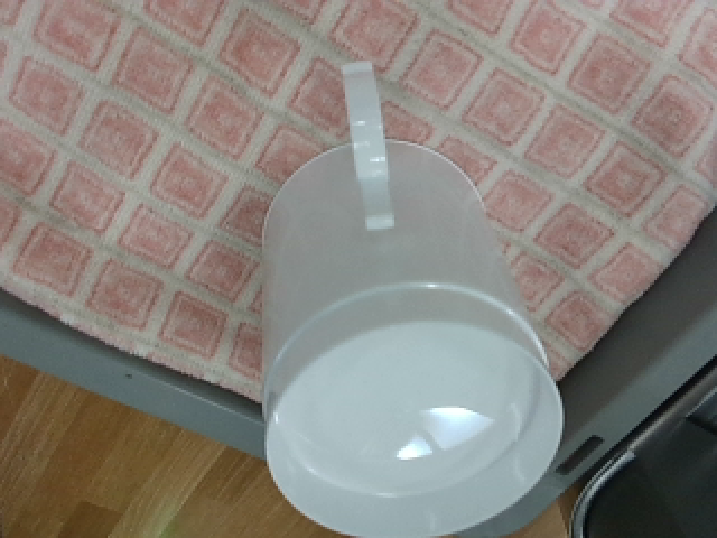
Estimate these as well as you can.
What's the length of the vector from the surface at (657, 28) to the surface at (482, 164)? In cm, please. Use a full sentence.
A straight line from the surface at (657, 28) to the surface at (482, 164) would be 6.0 cm long.
How far does the camera sit from the surface at (464, 281)? In cm, please. Use a full sentence.
Seen from the camera, the surface at (464, 281) lies at a depth of 14.5 cm.
Is distance camera to the surface at (482, 164) smaller than 30 cm? (Y/N)
Y
How far off is the surface at (657, 28) from whoever took this picture? In cm, please. Use a full sentence.
From the viewpoint of this photo, the surface at (657, 28) is 19.1 cm away.
What's the depth to the surface at (231, 191)? In cm, please. Use a full sentence.
The distance from the camera to the surface at (231, 191) is 20.4 cm.
The surface at (292, 364) or the surface at (563, 503): which one is nearer the camera? Use a full sentence.
Between the surface at (292, 364) and the surface at (563, 503), the one more in the foreground is the surface at (292, 364).
distance from camera to the surface at (462, 187)? In cm, please. Use a full sentence.
The picture puts the surface at (462, 187) at a depth of 19.9 cm.
Can you estimate how far the surface at (231, 191) is from the surface at (292, 364)? In cm, please. Use a full sentence.
The straight-line distance between the surface at (292, 364) and the surface at (231, 191) is 7.8 cm.
